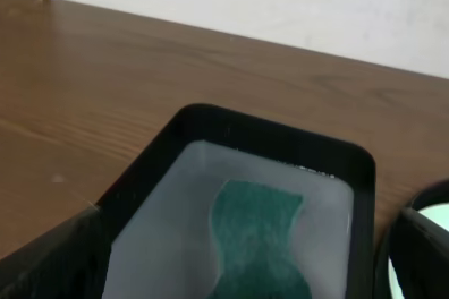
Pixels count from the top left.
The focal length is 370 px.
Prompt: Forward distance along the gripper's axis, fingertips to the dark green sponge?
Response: 13.6 centimeters

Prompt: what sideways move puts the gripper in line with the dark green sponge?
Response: right by 0.4 centimeters

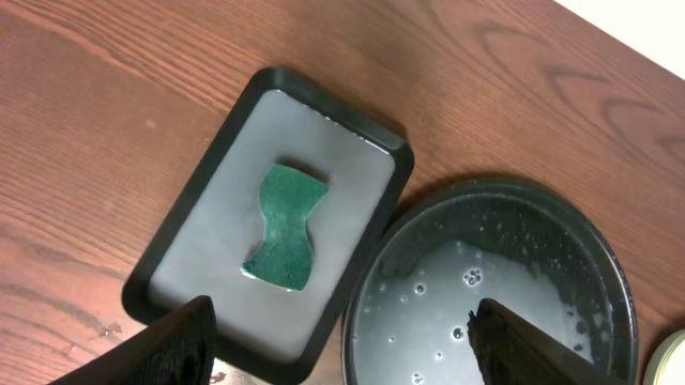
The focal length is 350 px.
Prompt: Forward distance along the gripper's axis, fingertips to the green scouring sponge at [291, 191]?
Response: 24.2 centimeters

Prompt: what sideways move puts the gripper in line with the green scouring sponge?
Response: left by 5.2 centimeters

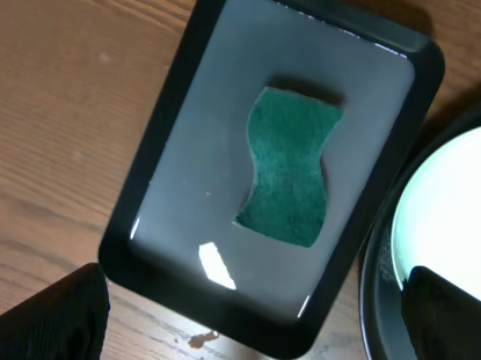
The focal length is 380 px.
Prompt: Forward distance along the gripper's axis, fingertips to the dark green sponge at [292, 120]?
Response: 19.9 centimeters

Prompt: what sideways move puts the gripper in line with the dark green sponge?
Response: right by 2.9 centimeters

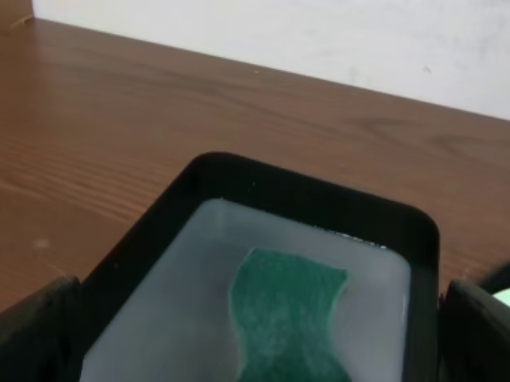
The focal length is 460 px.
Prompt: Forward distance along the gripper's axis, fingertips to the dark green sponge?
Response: 13.6 centimeters

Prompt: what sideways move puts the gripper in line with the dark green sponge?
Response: right by 1.5 centimeters

